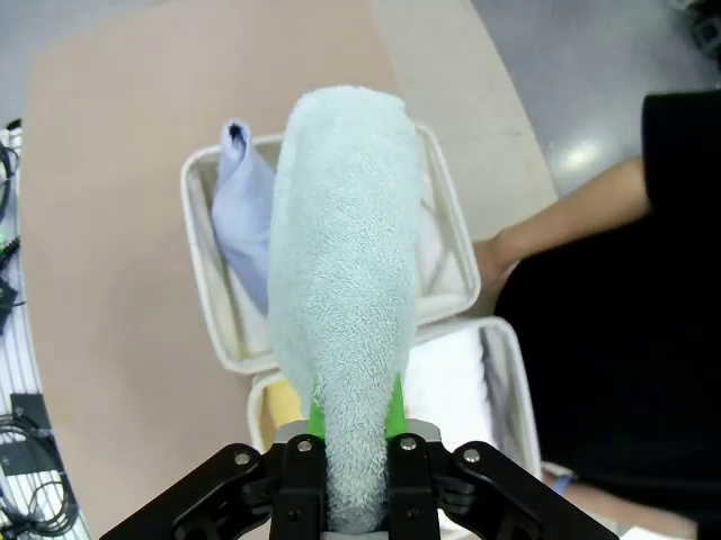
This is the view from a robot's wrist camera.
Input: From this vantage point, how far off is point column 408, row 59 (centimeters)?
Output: Close to 161.6 cm.
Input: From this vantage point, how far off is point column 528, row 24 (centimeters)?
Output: Close to 187.6 cm.
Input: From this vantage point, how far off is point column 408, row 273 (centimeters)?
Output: Close to 14.2 cm.
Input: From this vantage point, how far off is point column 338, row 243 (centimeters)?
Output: Close to 13.7 cm.
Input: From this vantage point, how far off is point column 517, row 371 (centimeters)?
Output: Close to 41.4 cm.
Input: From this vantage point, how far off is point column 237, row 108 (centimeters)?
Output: Close to 51.7 cm.
